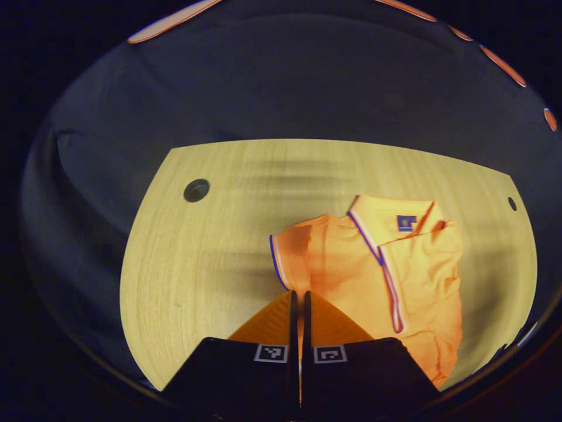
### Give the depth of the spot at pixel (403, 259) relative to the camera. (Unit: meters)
0.225

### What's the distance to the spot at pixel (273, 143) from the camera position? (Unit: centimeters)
38.7

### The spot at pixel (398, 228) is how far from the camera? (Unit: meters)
0.249

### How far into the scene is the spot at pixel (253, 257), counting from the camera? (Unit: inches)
10.6

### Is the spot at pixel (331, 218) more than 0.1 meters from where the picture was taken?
yes

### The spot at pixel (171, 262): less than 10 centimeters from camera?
no

